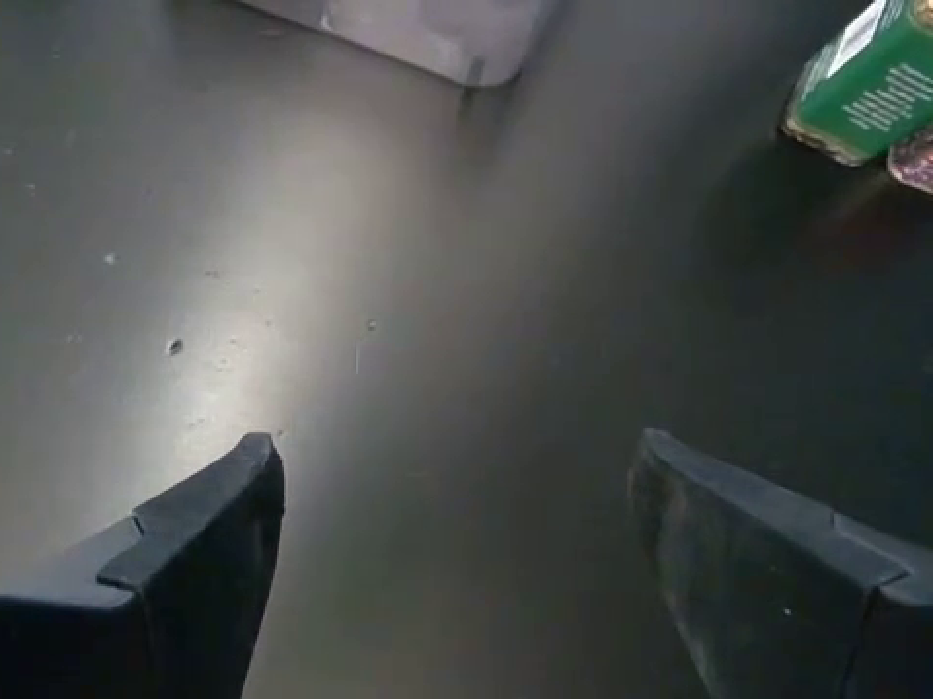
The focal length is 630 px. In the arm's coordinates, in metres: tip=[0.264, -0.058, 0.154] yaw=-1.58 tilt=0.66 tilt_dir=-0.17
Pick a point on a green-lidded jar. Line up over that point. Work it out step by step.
Green-lidded jar: pixel (922, 51)
Spot straight below the gripper: (381, 514)
Offset right in the image ≈ 0.191 m
Offset up in the image ≈ 0.161 m
Image right, in the arm's axes = (cos(yaw), sin(yaw)) = (cos(-1.58), sin(-1.58)) = (-0.009, -1.000)
Image up, in the arm's axes = (-sin(yaw), cos(yaw)) = (1.000, -0.009)
Move = offset right × image right + offset up × image up = 0.191 × (-0.009, -1.000) + 0.161 × (1.000, -0.009) = (0.159, -0.192) m
Goal = tip + move = (0.264, -0.058) + (0.159, -0.192) = (0.423, -0.250) m
Distance to move = √(0.159² + (-0.192)²) = 0.249 m
Lined up before the move (within 0.02 m)? 0.249 ≥ 0.02, so no
